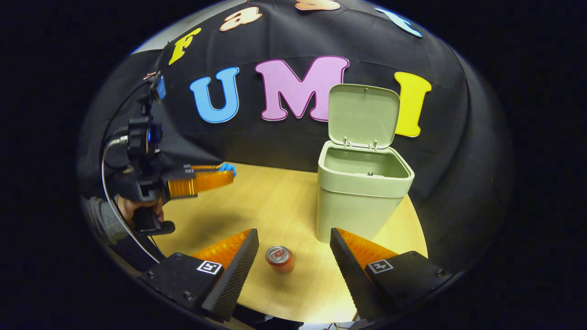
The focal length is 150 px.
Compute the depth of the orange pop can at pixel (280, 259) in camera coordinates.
around 0.240 metres
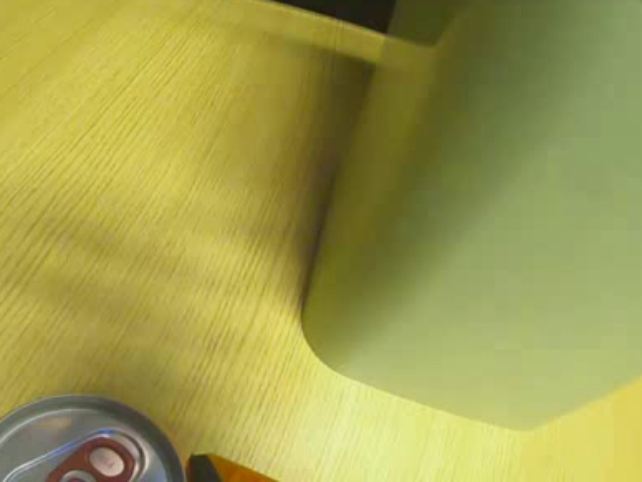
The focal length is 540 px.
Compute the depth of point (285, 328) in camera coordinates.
around 0.267 metres
